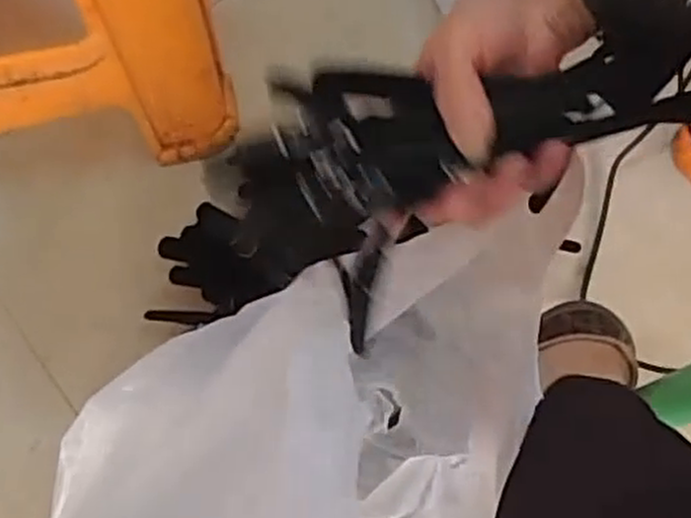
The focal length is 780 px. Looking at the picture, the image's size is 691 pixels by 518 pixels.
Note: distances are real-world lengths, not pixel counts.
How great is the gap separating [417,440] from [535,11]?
0.29m

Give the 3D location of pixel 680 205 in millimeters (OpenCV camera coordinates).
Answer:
(294, -47, 704)

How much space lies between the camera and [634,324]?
2.223 feet

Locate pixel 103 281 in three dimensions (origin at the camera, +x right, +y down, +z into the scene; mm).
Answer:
(-193, 18, 613)

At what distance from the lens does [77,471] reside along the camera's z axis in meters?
0.52

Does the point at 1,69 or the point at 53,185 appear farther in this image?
the point at 53,185

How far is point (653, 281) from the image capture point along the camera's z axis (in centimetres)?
68.9

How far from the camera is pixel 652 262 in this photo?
2.278 feet

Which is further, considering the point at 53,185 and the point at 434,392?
the point at 53,185

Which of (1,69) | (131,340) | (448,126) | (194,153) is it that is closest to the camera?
(448,126)

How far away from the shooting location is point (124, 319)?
602 mm

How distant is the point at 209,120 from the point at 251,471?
0.34m

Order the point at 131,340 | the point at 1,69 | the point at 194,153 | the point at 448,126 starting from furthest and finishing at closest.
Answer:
the point at 194,153 > the point at 131,340 > the point at 1,69 > the point at 448,126

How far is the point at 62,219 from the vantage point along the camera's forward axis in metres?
0.62

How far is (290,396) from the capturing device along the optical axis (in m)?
0.39

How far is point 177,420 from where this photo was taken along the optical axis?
0.48m

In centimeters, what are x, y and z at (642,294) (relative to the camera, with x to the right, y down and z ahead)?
(25.3, 3.0, 68.6)

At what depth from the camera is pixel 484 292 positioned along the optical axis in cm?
45.6

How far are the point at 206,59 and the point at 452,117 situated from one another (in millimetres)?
291

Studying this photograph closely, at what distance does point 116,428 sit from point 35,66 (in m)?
0.25

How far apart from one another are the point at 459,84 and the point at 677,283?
16.12 inches

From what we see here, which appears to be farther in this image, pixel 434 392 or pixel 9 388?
pixel 9 388

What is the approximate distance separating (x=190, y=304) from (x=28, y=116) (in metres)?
0.18
